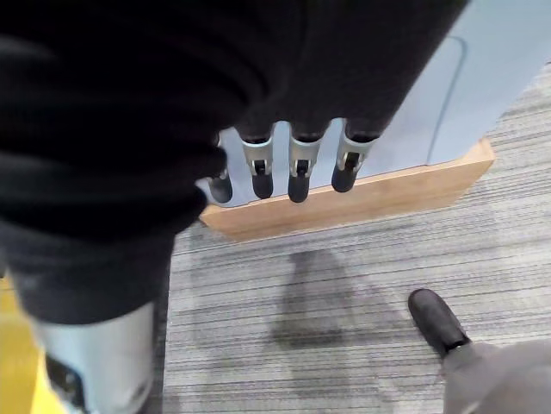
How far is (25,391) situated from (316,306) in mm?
570

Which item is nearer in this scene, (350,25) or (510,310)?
(350,25)

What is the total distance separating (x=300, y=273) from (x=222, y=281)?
0.194m

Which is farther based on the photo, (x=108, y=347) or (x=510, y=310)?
(x=510, y=310)

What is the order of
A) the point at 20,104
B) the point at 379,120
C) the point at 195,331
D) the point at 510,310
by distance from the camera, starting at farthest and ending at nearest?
the point at 195,331 > the point at 510,310 > the point at 379,120 > the point at 20,104

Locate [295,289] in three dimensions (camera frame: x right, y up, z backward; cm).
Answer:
(7.6, -16.0, -63.0)

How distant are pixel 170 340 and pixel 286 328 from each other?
0.288 m

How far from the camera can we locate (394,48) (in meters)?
0.073

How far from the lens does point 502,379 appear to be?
184 mm

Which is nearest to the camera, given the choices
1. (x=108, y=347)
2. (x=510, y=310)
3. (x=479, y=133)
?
(x=108, y=347)

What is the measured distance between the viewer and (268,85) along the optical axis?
0.236 ft

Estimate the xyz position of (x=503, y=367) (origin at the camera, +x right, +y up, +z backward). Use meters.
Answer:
(0.171, -0.105, -0.192)

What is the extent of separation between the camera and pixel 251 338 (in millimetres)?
622

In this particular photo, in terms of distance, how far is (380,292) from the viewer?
0.586m

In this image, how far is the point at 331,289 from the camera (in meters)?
0.612

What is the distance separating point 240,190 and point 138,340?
1.260 ft

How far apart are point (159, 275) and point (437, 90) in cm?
35.9

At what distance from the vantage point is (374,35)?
6.8 cm

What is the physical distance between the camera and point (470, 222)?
58.9 cm

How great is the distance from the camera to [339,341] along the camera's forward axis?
57.6 centimetres

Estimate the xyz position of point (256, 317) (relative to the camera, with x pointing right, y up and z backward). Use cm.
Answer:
(-1.4, -22.7, -63.2)

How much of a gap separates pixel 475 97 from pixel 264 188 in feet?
0.946
